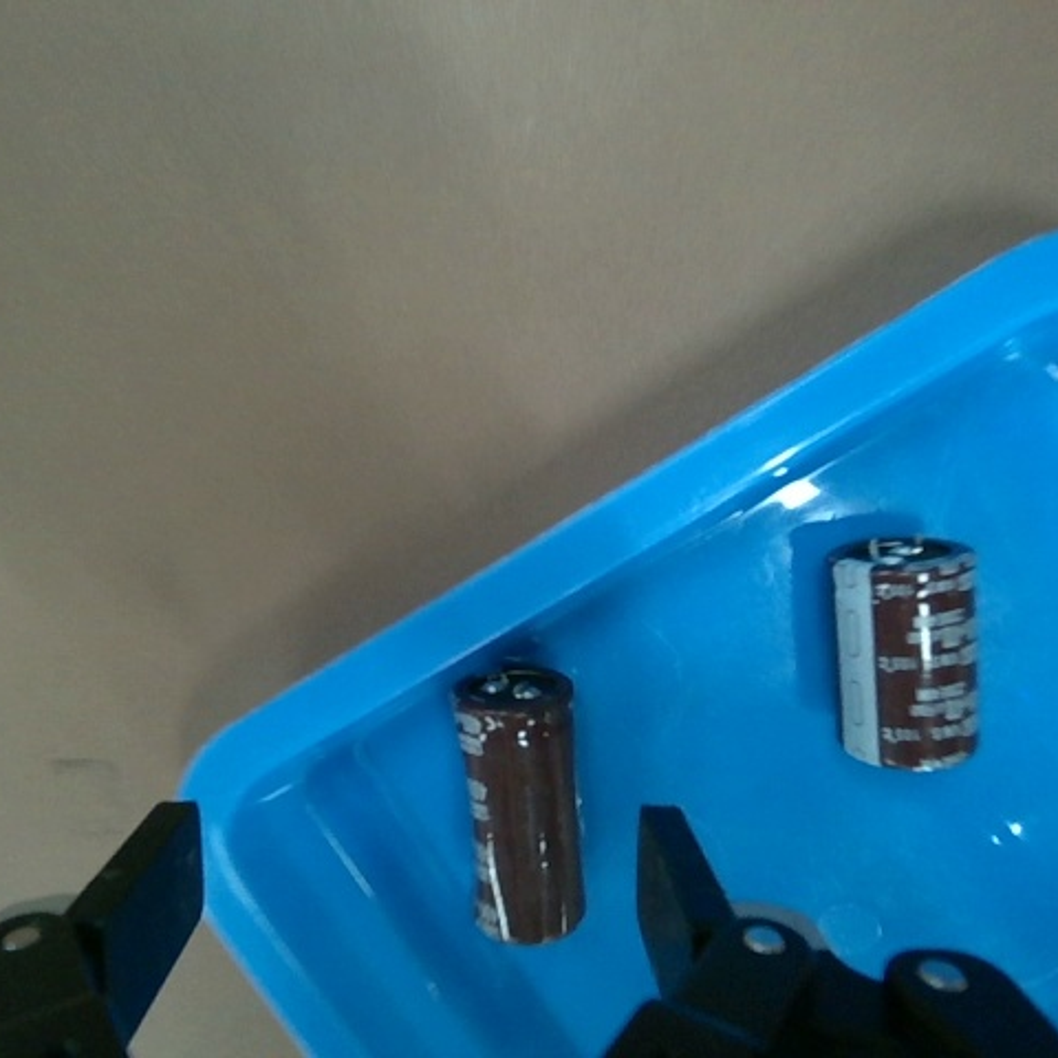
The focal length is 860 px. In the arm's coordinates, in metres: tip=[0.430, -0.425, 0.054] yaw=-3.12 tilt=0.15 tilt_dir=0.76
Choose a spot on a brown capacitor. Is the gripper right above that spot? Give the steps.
Brown capacitor: pixel (521, 803)
Where the gripper would land: (458, 728)
Gap right in the image ≈ 0.018 m
Gap up in the image ≈ -0.005 m
Image right, in the arm's axes = (cos(yaw), sin(yaw)) = (cos(-3.12), sin(-3.12)) = (-1.000, -0.022)
Image up, in the arm's axes = (-sin(yaw), cos(yaw)) = (0.022, -1.000)
Move = gap right × image right + gap up × image up = 0.018 × (-1.000, -0.022) + (-0.005) × (0.022, -1.000) = (-0.018, 0.005) m
Target = tip + move = (0.430, -0.425) + (-0.018, 0.005) = (0.412, -0.420) m
Length of the move = √((-0.018)² + 0.005²) = 0.019 m
Lined up (within 0.02 m)? 0.019 < 0.02, so yes
